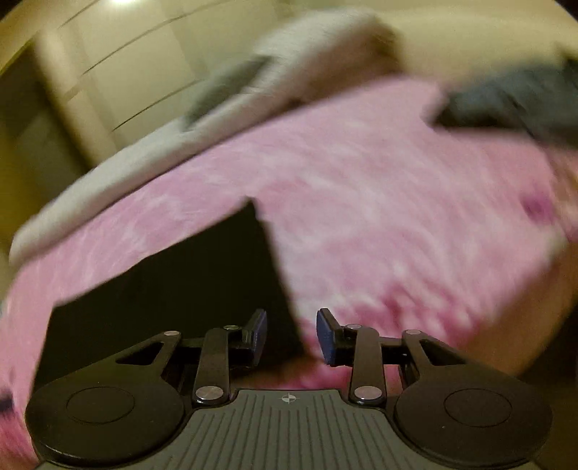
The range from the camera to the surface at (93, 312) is 13 in.
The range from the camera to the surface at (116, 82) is 58 in.
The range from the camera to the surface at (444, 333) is 7 in.
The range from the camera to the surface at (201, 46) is 60 in.
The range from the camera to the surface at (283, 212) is 15 in.
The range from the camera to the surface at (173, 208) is 21 in.
